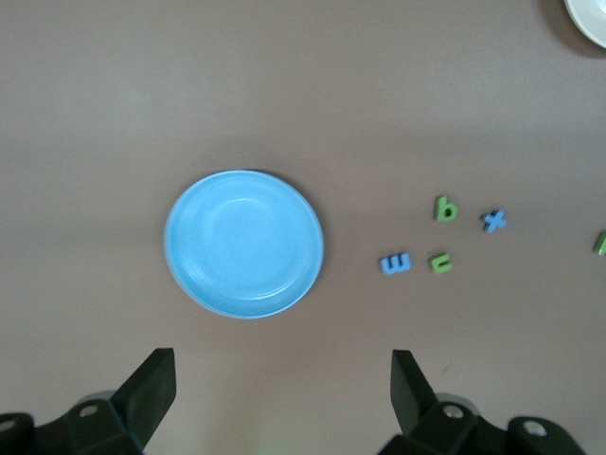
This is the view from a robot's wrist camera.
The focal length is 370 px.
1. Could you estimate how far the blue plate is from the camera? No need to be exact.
19 in
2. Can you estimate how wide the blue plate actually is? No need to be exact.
8 in
